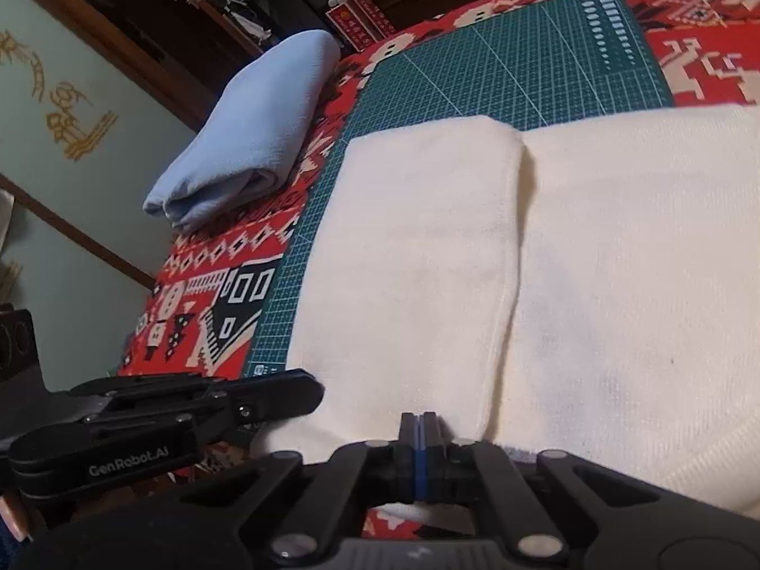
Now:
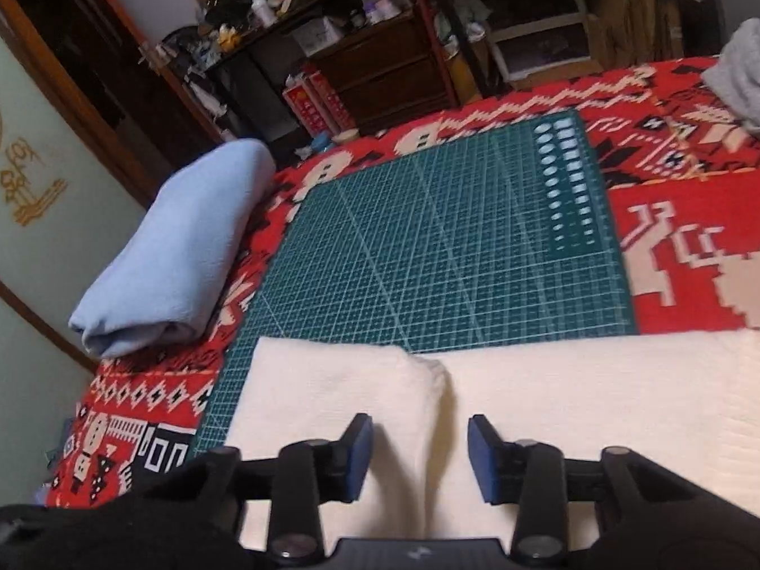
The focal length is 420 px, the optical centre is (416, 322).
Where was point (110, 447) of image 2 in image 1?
[188, 304]
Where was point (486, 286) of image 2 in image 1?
[549, 96]
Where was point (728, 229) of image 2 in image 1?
[747, 56]
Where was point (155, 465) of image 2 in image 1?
[239, 297]
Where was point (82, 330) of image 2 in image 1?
[159, 205]
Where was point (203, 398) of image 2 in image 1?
[289, 228]
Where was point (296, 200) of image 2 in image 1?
[365, 73]
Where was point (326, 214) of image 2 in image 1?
[396, 75]
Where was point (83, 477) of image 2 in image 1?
[158, 341]
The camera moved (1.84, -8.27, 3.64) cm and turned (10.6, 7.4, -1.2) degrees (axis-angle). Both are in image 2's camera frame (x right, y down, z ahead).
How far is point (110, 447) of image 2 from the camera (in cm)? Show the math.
In image 1: (188, 304)
Lens distortion: too large to triangulate
Estimated depth ~ 33.5 cm
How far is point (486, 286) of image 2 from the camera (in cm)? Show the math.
In image 1: (549, 96)
Lens distortion: too large to triangulate
Estimated depth ~ 24.4 cm
